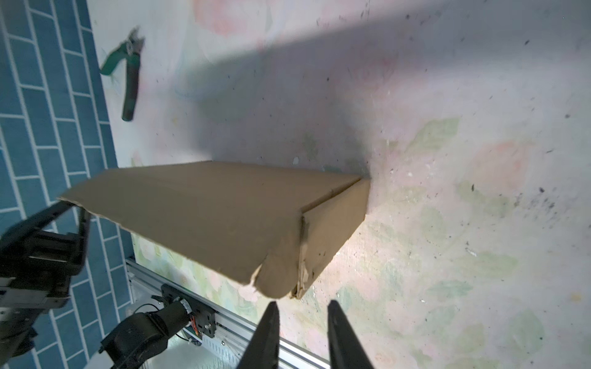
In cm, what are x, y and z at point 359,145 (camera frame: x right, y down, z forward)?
(7.3, -5.5, 25.8)

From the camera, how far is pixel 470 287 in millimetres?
228

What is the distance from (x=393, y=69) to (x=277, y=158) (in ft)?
0.599

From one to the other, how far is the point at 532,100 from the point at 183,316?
0.668m

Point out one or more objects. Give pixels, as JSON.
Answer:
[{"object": "paper box", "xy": [224, 217]}]

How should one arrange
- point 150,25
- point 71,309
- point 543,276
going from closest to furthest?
point 543,276 → point 150,25 → point 71,309

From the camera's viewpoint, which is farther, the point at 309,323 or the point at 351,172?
the point at 309,323

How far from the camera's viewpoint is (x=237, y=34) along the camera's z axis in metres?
0.313

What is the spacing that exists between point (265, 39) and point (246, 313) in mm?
453

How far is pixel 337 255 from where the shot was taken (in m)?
0.299

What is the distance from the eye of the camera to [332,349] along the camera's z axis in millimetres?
76

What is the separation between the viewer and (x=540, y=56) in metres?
0.175

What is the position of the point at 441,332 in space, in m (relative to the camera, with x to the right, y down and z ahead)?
(0.170, 0.158, 0.252)

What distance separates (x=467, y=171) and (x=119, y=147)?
744 millimetres

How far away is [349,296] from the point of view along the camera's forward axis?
30.1cm

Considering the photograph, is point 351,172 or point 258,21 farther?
point 258,21

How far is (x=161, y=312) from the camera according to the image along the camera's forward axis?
18.52 inches

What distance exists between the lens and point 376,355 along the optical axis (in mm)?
299
